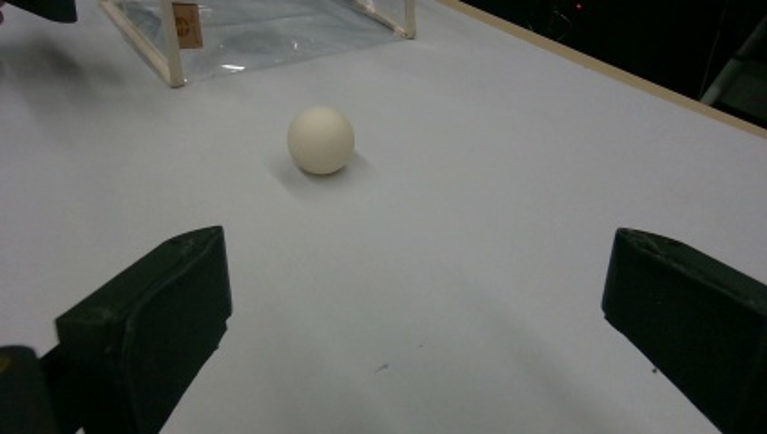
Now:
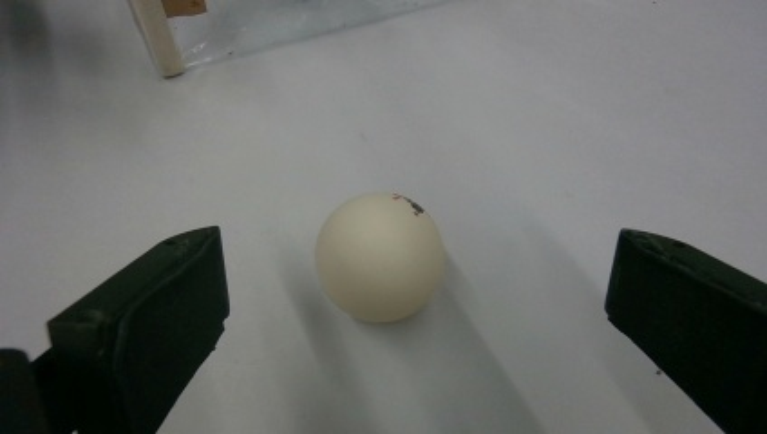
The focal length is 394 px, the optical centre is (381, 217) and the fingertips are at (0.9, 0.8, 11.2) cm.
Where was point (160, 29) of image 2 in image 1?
[175, 55]
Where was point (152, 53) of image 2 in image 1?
[166, 70]
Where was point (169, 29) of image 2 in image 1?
[179, 56]
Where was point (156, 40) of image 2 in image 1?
[171, 61]
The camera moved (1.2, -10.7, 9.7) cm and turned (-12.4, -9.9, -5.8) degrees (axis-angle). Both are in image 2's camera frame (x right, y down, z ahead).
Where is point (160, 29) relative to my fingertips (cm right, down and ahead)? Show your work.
Same point in image 1: (175, 55)
Lens distortion: small
Without the rotation = (175, 55) rotated by (12.4, 9.9, 5.8) degrees = (258, -58)
Disparity in x = 258 − 160 = 98 px
Pixels from centre = 258 − 381 = -123 px
Depth = (focal length × move right − pixels from centre × move ahead) / disparity = (394 × 1.2 − (-123) × 9.7) / 98 = (472.8 − (-1193.1)) / 98 = 1665.9 / 98 = 17.0 cm
Right of the camera ≈ -9.7 cm
Down from the camera ≈ -8.2 cm
Offset = (right, down, depth) − fingertips = (-9.7, -8.2, 17.0) − (0.9, 0.8, 11.2) = (-10.6, -9.0, 5.8) cm
If I closed now, would that point be between the fingertips? no
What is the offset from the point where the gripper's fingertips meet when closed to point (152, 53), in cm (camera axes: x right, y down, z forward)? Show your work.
Same point in image 1: (166, 70)
Lens distortion: small
Without the rotation = (166, 70) rotated by (12.4, 9.9, 5.8) degrees = (249, -41)
Disparity in x = 249 − 152 = 97 px
Pixels from centre = 249 − 381 = -132 px
Depth = (focal length × move right − pixels from centre × move ahead) / disparity = (394 × 1.2 − (-132) × 9.7) / 97 = (472.8 − (-1280.4)) / 97 = 1753.2 / 97 = 18.1 cm
Right of the camera ≈ -10.7 cm
Down from the camera ≈ -7.6 cm
Offset = (right, down, depth) − fingertips = (-10.7, -7.6, 18.1) − (0.9, 0.8, 11.2) = (-11.6, -8.4, 6.9) cm
If I closed now, would that point be between the fingertips? no
